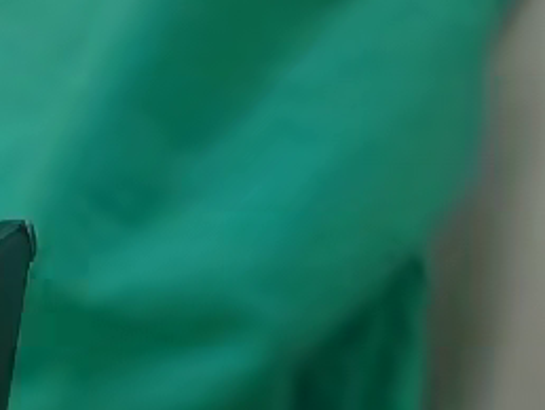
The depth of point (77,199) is 12 centimeters.
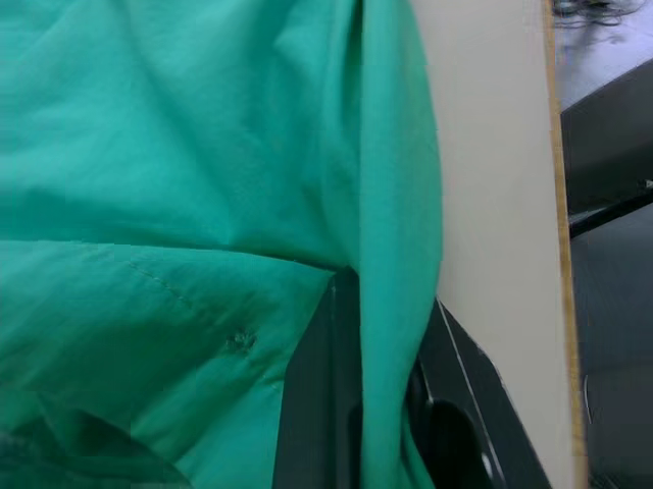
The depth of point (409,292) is 7 centimeters.
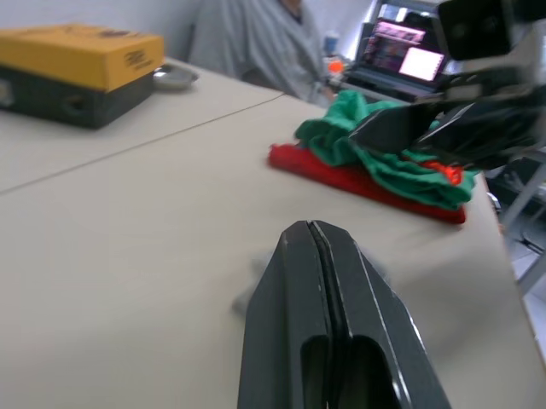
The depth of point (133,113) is 44 centimeters.
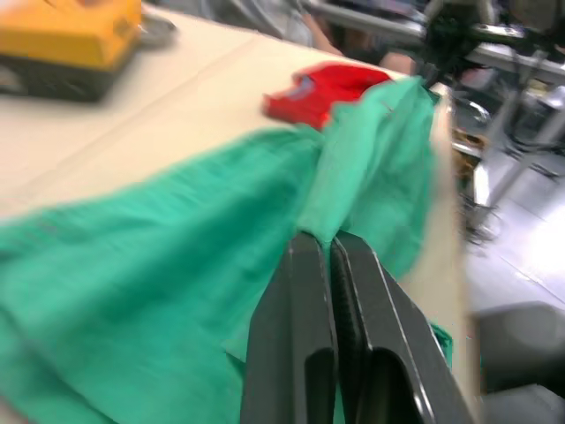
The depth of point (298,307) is 6 centimeters.
